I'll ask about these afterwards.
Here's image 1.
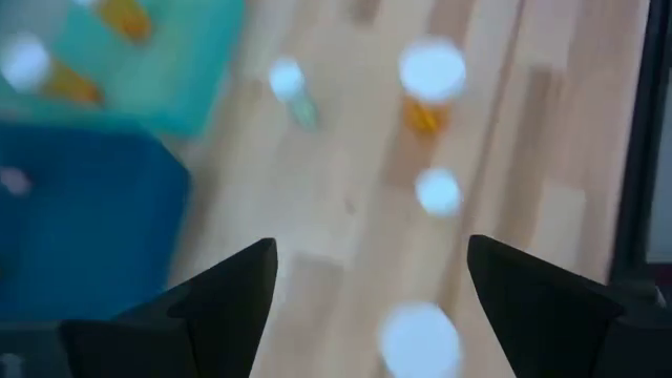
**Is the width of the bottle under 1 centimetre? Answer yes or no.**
No.

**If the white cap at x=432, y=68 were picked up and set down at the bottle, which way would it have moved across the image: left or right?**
left

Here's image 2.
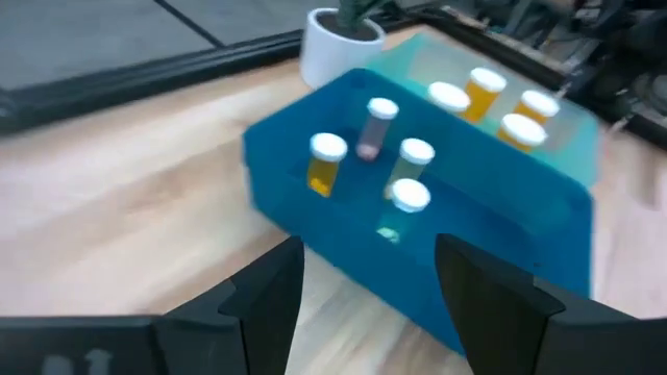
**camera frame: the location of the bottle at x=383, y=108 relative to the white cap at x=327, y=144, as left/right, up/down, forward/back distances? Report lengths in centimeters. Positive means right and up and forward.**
(5.1, 4.2, 5.6)

